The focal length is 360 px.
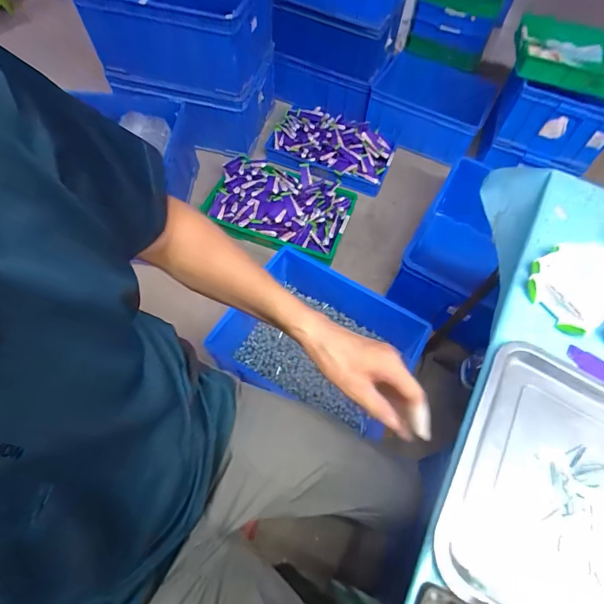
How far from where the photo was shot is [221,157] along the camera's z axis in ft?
5.262

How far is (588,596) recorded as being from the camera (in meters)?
0.340

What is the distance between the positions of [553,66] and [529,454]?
56.21 inches

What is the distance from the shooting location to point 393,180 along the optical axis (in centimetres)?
156.5

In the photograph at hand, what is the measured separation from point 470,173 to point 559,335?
104.6 cm

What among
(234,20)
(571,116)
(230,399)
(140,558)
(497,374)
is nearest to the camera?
(140,558)

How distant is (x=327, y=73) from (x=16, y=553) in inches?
70.61

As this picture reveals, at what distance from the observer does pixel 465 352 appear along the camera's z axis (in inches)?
46.30

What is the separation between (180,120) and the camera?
1379 millimetres

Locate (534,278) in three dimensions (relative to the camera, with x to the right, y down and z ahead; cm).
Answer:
(32.7, -3.4, 48.3)

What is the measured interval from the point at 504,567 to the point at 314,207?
47.47 inches

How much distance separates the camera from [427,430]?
14.85 inches

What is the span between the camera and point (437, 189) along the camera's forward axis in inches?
57.75

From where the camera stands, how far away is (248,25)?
1.191m

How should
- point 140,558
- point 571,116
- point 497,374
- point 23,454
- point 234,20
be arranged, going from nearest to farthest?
1. point 23,454
2. point 140,558
3. point 497,374
4. point 234,20
5. point 571,116

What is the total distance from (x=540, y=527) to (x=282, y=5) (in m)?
1.735

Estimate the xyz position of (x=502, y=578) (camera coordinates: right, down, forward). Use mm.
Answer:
(197, 270, 349)

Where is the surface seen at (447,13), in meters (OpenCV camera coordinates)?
(0.661, -1.307, 1.548)

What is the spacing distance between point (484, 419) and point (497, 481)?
0.065 m

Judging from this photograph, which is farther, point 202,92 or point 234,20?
point 202,92

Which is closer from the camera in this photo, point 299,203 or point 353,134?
point 299,203

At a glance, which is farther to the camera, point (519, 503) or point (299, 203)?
point (299, 203)

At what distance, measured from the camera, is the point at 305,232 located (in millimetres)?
1327
